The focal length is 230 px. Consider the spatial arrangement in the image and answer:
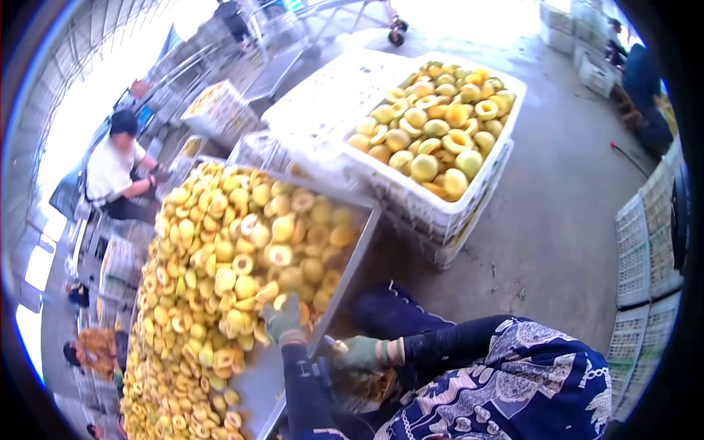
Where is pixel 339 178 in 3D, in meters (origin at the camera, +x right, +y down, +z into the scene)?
(-0.017, -0.127, 0.724)

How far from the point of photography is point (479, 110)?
445 mm

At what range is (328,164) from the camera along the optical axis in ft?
2.15

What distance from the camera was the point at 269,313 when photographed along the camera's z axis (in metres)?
0.45

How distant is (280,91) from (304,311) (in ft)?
6.41

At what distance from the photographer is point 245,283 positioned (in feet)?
1.81

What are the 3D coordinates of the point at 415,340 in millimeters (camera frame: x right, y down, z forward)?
(123, 213, 335)

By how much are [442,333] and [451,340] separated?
0.085 feet

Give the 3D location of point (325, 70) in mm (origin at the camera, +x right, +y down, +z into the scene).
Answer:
(-77, -573, 737)

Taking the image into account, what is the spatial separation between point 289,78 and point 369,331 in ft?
7.02

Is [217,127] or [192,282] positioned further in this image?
[217,127]

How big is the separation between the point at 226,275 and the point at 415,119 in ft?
2.06

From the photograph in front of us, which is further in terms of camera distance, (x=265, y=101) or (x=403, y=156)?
(x=265, y=101)

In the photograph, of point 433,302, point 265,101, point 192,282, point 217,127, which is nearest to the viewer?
point 192,282

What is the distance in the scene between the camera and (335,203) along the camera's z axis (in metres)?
0.62

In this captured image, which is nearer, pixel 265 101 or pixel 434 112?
pixel 434 112

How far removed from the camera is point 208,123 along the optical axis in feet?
4.24

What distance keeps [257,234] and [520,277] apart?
987mm

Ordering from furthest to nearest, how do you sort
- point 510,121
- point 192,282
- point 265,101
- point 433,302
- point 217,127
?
point 265,101
point 217,127
point 433,302
point 192,282
point 510,121

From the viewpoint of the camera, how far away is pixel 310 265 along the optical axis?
0.54 m

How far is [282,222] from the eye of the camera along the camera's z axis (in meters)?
0.57

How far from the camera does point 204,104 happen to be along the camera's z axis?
48.91 inches

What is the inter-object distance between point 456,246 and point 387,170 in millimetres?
324
